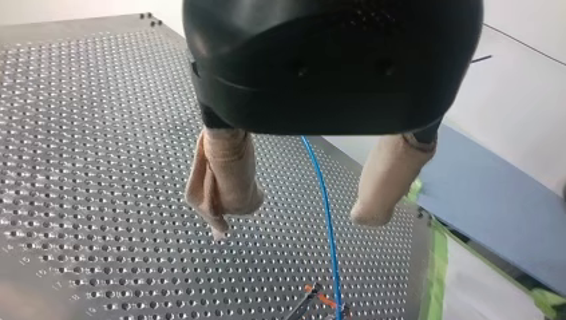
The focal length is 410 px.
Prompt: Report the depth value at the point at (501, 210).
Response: 105.4 cm

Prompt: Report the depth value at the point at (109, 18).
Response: 85.5 cm

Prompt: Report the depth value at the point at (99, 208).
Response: 47.9 cm

